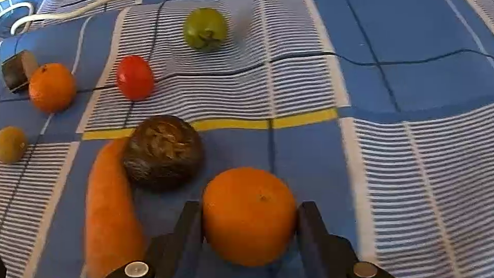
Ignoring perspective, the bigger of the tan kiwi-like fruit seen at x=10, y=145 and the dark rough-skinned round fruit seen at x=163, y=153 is the dark rough-skinned round fruit.
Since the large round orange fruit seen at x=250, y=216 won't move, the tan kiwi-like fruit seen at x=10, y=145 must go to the right in the image to meet it.
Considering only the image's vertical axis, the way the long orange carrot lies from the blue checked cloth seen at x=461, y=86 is down.
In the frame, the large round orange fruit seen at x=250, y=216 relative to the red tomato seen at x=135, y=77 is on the right.
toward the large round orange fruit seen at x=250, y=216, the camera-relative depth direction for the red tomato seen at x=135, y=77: closer
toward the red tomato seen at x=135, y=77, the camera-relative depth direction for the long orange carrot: farther
